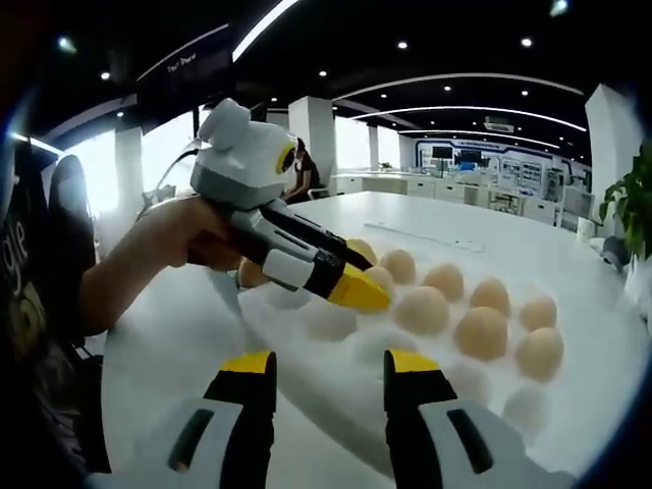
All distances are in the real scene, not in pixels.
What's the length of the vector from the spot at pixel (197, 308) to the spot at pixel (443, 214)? 70.3 centimeters
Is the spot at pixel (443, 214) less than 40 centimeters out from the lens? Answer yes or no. no
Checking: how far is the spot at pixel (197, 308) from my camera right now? 22.4 centimeters
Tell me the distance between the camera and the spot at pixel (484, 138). 467.8 centimeters
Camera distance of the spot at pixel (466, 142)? 514.2 centimeters
